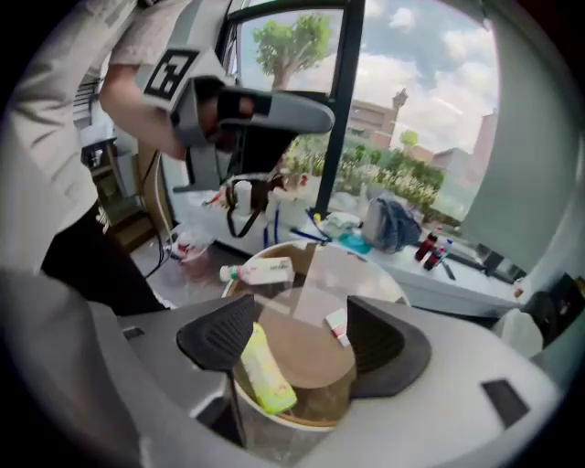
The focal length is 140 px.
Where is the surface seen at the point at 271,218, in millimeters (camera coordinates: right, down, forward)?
(-132, -68, 752)

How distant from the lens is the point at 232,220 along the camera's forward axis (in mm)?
806

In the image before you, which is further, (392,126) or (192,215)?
(192,215)

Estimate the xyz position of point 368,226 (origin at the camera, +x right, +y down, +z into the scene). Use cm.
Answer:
(39.6, -2.2, 70.0)

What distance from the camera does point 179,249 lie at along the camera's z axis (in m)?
0.594

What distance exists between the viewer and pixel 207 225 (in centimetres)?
94.0

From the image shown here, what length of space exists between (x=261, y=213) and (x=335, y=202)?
0.595 meters

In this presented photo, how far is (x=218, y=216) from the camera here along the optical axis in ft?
2.802

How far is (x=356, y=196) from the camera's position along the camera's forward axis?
97.8cm

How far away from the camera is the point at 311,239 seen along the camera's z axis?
0.709 metres

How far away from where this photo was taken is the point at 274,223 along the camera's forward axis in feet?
2.392

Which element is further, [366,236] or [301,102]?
[366,236]

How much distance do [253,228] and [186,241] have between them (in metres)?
0.371

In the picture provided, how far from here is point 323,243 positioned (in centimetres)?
60.1

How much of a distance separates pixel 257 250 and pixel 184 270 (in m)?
0.488

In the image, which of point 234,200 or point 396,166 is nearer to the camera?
point 396,166

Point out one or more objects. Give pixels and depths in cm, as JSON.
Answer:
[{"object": "white bottle", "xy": [258, 271], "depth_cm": 38.6}]

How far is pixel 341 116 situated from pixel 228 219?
0.855 metres
